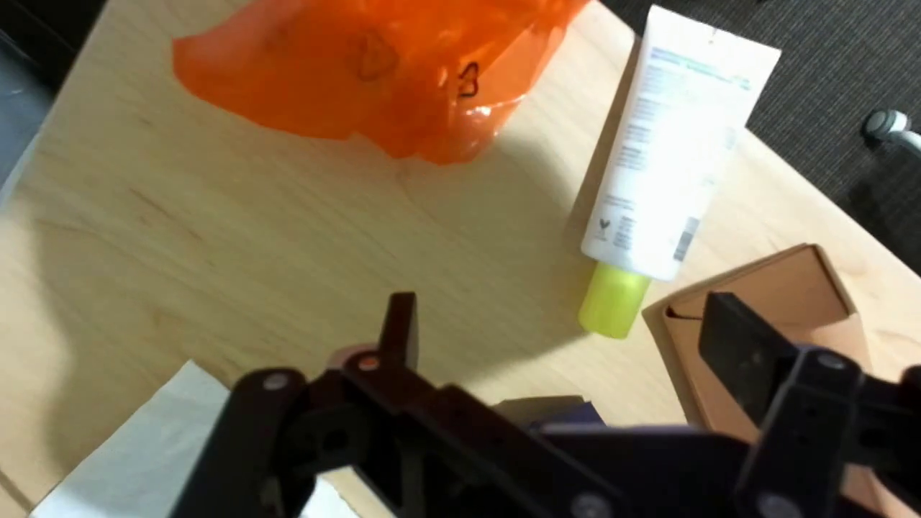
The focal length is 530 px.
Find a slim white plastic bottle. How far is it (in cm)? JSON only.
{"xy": [665, 165], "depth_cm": 19.9}
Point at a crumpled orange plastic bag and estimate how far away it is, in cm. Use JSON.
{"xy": [373, 72], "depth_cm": 20.2}
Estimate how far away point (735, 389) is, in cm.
14.2
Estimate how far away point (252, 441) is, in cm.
9.1
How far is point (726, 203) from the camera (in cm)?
22.3
